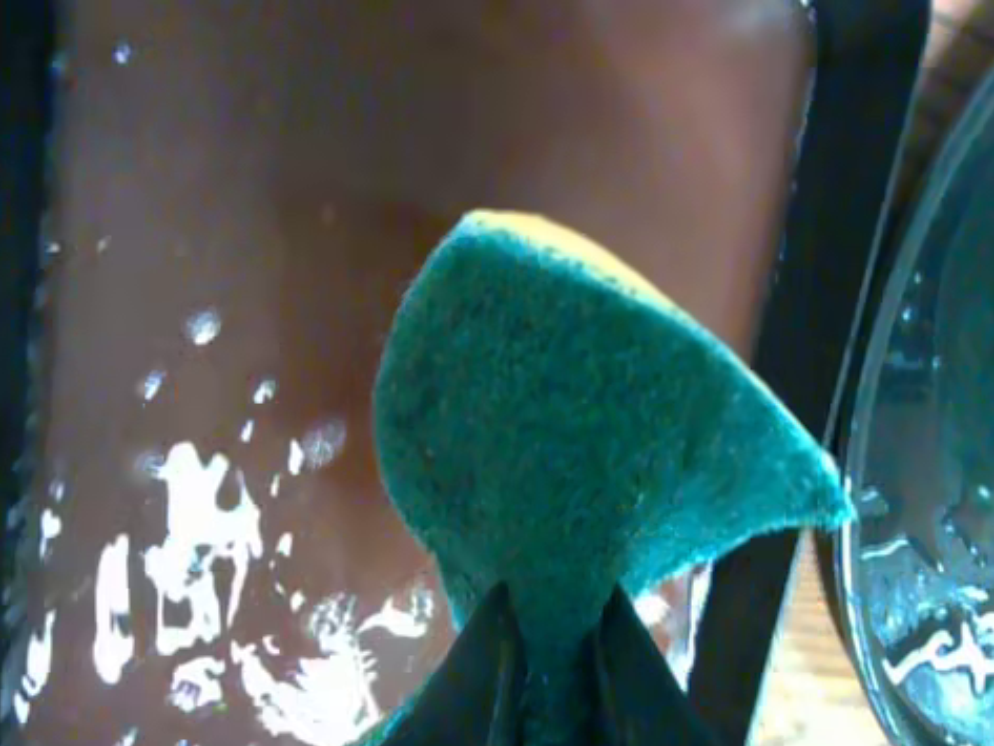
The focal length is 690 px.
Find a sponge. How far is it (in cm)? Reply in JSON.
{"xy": [593, 452], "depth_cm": 8.8}
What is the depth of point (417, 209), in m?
0.166
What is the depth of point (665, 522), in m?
0.091
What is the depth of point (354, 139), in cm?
15.8
